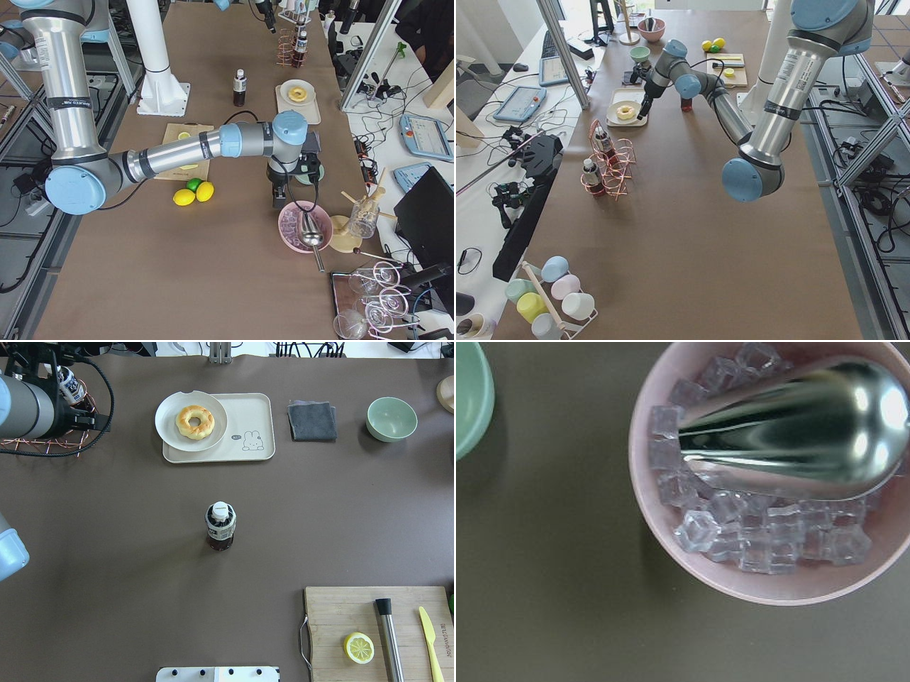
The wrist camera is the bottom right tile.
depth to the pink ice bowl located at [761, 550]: 37.4 centimetres.
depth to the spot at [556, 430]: 43.3 centimetres.
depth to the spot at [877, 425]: 31.2 centimetres.
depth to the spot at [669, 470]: 36.9 centimetres.
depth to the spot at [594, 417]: 43.2 centimetres.
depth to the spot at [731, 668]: 42.1 centimetres.
